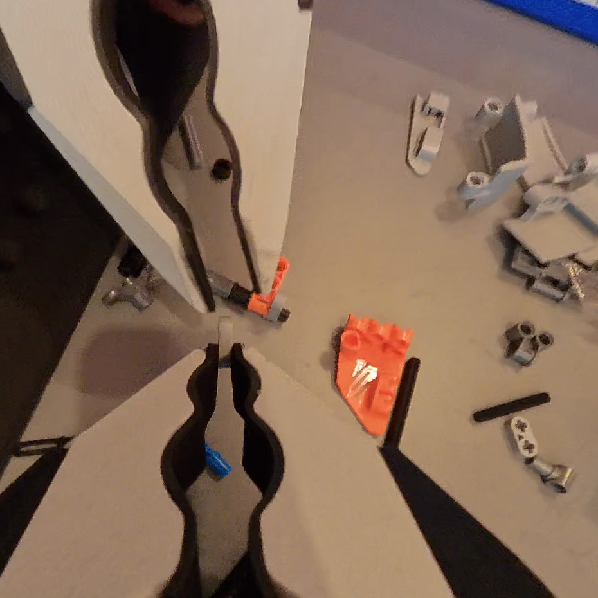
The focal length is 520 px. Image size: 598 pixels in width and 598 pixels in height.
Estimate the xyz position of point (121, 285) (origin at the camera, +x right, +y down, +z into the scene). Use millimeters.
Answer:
(-68, -4, 189)

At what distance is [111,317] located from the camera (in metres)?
0.183

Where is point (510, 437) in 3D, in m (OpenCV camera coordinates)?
(0.077, 0.054, 0.202)

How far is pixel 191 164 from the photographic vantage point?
0.219m

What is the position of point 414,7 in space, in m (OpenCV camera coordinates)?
(0.049, -0.134, 0.292)

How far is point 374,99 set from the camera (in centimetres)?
26.0

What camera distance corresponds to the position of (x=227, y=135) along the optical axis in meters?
0.132

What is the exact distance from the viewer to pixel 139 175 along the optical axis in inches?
5.04

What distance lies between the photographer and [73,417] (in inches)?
6.42

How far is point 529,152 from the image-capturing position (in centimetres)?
23.4

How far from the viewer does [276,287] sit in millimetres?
198

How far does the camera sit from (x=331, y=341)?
7.93 inches
